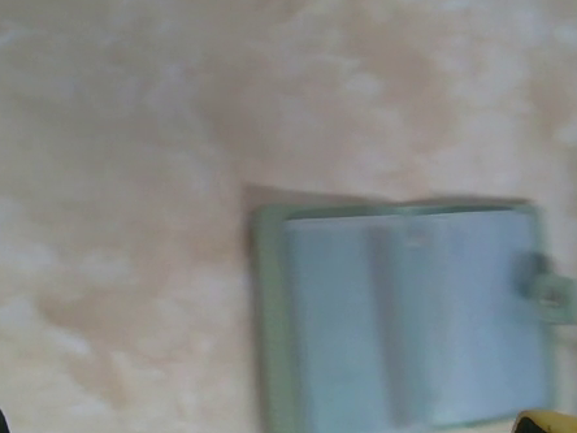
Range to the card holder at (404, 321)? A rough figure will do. 22 cm
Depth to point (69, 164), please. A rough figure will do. 19 cm
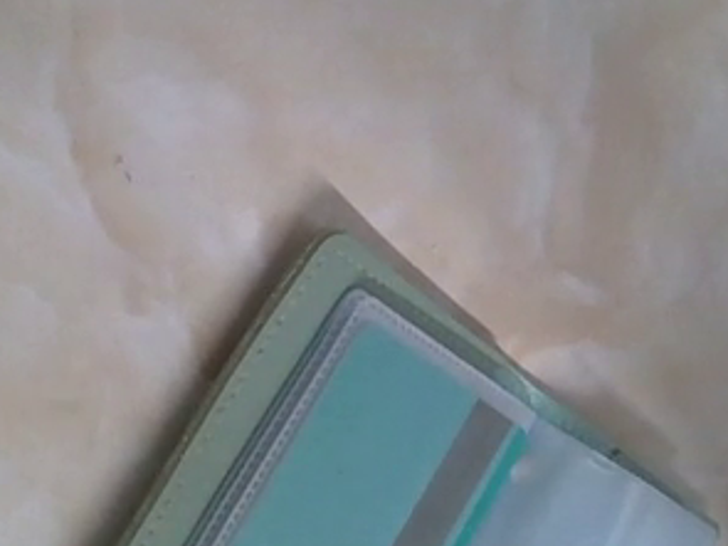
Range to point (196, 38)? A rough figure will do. 15 cm
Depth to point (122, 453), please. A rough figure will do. 16 cm
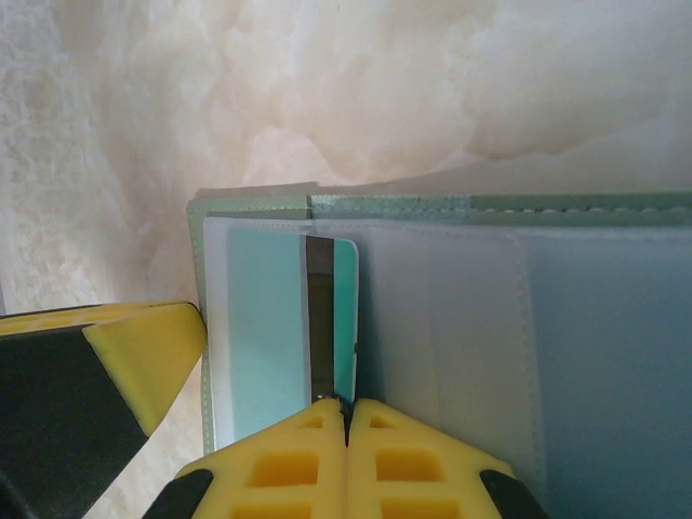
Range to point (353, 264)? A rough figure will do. 9 cm
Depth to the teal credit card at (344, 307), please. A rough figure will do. 10 cm
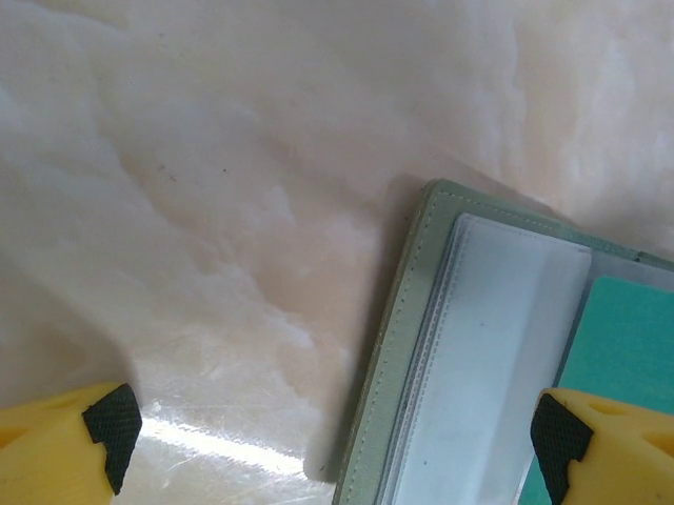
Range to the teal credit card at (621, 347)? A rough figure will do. 15 cm
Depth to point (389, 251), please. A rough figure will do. 12 cm
